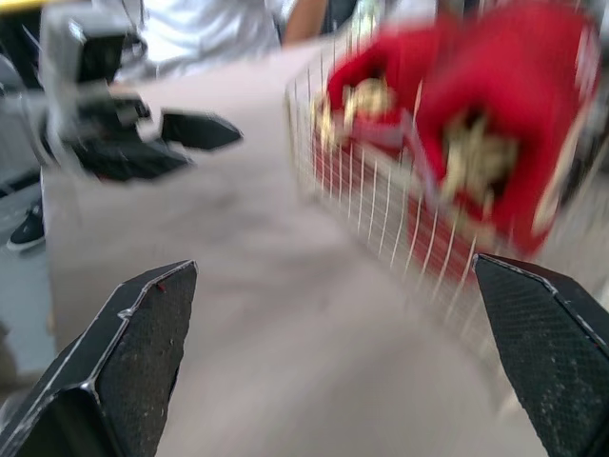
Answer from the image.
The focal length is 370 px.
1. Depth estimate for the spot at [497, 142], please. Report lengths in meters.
about 0.150 metres
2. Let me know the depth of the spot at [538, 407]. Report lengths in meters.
about 0.073 metres
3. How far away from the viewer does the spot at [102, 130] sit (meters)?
about 0.271 metres
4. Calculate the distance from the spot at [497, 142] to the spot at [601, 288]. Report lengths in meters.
about 0.173 metres
